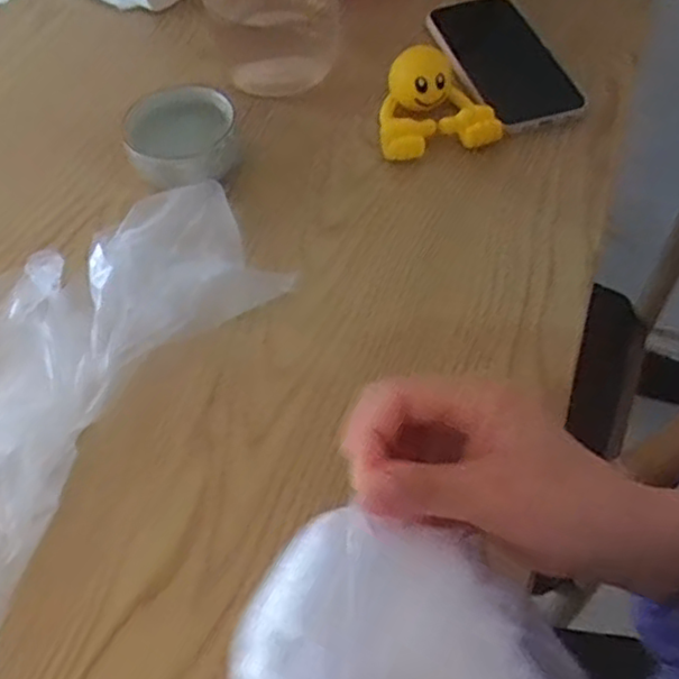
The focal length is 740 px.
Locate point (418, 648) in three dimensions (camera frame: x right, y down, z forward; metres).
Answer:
(0.027, 0.105, 0.265)

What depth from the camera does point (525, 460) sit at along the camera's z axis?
0.987ft

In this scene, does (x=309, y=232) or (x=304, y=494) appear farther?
(x=309, y=232)

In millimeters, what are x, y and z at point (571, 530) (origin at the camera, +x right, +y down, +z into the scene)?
(91, 74, 303)

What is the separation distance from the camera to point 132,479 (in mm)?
431

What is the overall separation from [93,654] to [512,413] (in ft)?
0.788

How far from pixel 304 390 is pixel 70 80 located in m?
0.385

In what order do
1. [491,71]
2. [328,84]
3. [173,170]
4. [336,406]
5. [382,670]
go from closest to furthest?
1. [382,670]
2. [336,406]
3. [173,170]
4. [328,84]
5. [491,71]

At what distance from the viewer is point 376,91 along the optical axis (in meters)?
0.594

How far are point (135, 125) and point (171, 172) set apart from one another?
48mm

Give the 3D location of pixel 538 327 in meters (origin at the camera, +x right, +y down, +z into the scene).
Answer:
(0.125, -0.008, 0.473)

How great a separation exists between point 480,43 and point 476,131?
0.156 metres

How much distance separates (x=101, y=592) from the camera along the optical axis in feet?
1.297

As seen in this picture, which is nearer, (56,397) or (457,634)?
(457,634)

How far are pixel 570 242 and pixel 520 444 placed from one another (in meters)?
0.259

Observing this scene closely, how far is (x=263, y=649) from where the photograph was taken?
25.9 centimetres

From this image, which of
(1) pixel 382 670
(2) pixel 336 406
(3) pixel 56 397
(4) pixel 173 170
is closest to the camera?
(1) pixel 382 670

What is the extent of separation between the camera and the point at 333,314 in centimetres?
46.8

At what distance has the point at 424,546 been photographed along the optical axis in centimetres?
29.1

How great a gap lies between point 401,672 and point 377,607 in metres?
0.021

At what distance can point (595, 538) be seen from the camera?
304 millimetres

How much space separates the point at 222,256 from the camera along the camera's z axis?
46.4 cm

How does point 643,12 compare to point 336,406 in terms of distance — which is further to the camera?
point 643,12
